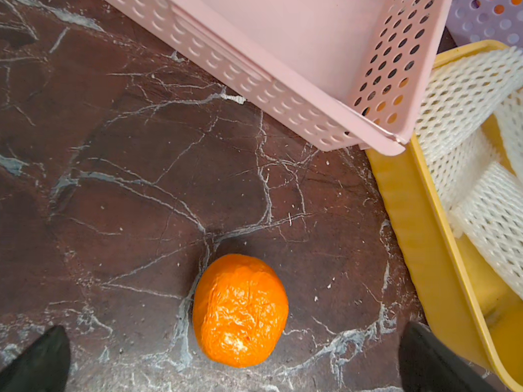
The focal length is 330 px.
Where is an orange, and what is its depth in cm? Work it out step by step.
Location: (239, 307)
Edge pixels: (194, 298), (285, 323)
Apparent size = sqrt((285 - 194)**2 + (323 - 298)**2) = 94 px
Real size ~ 5.9 cm
Distance = focal length * real size / apparent size = 330 * 5.9 / 94 = 20.7 cm
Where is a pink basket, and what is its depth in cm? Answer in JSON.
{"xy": [319, 31], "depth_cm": 30.4}
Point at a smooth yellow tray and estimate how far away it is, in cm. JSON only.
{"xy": [507, 349], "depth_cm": 27.9}
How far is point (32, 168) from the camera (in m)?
0.21
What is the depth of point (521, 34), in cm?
30.9
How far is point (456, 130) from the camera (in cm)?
26.0
